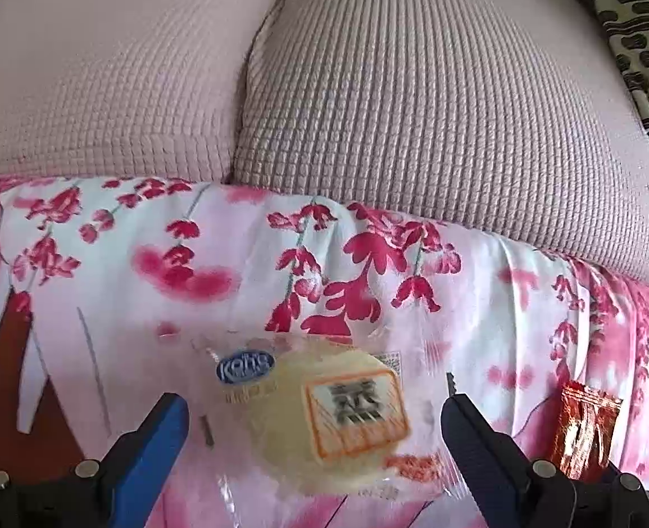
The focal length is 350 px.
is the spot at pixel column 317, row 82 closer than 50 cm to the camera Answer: Yes
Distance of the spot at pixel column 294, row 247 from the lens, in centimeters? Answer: That's 15.6 cm.
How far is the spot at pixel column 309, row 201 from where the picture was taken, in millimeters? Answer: That's 174 mm.
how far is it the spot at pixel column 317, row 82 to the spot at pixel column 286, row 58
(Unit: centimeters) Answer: It's about 4.0 cm.
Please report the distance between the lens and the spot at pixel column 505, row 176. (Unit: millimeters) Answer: That's 190 mm.
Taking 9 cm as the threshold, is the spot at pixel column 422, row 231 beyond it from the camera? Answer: Yes
